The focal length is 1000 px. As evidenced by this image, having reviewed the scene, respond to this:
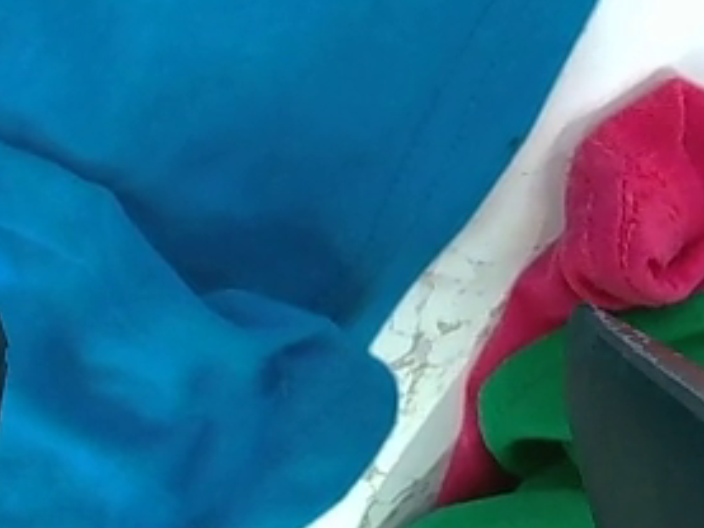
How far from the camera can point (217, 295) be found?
17.1 centimetres

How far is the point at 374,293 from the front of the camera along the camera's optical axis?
0.635 ft

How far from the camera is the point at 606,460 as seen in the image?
0.14 meters

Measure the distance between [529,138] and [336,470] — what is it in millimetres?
72

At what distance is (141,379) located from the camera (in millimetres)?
173

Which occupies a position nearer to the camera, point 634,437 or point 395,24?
point 634,437

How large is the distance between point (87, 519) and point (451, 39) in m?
0.11

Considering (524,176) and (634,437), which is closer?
(634,437)

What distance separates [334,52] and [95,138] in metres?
0.04

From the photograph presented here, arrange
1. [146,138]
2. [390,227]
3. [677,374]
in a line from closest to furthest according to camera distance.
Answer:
[677,374], [146,138], [390,227]

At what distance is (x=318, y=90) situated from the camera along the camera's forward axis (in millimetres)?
171

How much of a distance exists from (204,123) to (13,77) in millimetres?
32

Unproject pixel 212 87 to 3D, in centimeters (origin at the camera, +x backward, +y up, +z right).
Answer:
(-16.5, 3.0, -2.4)

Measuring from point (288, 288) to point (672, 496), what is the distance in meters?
0.09

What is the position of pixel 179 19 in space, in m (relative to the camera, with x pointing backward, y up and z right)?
(-0.158, 0.040, -0.028)

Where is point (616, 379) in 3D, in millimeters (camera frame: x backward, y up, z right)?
(-129, -14, 33)

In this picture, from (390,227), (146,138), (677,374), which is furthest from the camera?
(390,227)

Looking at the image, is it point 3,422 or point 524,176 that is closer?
point 3,422

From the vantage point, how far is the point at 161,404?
0.573 feet

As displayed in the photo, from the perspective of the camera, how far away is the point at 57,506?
18.0cm

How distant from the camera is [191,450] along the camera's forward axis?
17.7 cm

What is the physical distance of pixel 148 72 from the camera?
0.527 ft

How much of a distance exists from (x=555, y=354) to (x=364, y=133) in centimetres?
5.7
